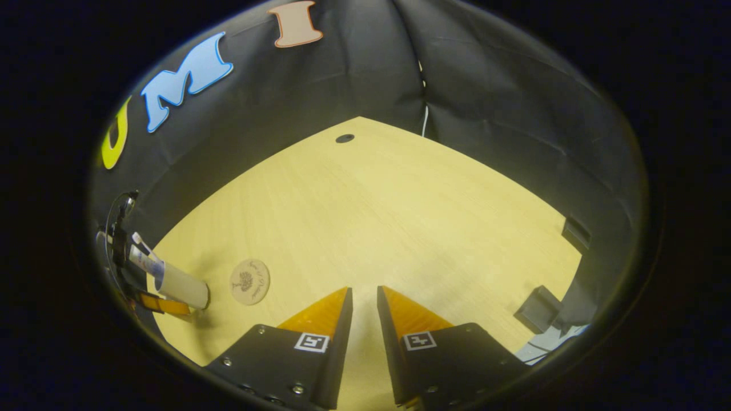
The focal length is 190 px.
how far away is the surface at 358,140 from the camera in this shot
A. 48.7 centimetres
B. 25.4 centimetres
A. 48.7 centimetres
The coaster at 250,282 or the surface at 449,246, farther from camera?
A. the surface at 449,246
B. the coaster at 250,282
B. the coaster at 250,282
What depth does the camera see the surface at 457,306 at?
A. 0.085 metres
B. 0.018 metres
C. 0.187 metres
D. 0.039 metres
C. 0.187 metres
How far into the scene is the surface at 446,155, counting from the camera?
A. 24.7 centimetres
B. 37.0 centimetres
B. 37.0 centimetres
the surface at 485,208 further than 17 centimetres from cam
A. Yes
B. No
A. Yes
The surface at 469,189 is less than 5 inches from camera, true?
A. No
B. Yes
A. No
